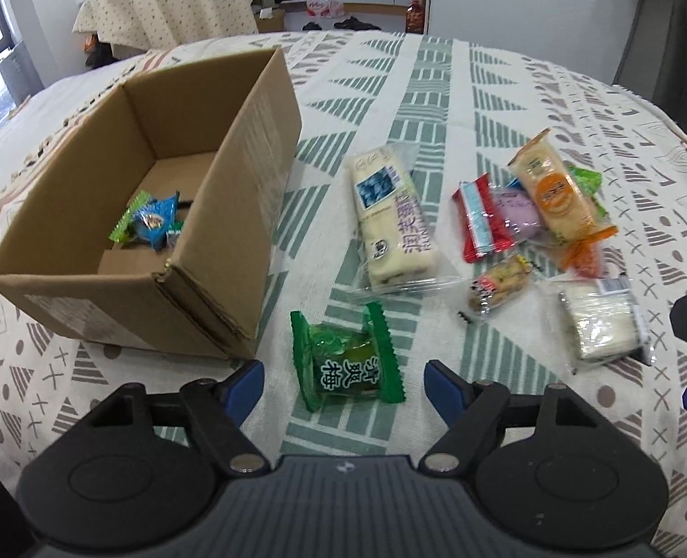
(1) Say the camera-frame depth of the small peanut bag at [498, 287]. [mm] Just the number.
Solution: 179
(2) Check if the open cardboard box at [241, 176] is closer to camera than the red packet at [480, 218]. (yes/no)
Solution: Yes.
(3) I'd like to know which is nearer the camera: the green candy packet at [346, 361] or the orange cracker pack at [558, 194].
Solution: green candy packet
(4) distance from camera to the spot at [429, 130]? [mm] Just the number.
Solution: 298
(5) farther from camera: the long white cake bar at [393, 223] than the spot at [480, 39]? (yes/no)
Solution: No.
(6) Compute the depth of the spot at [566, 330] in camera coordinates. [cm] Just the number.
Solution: 17.1
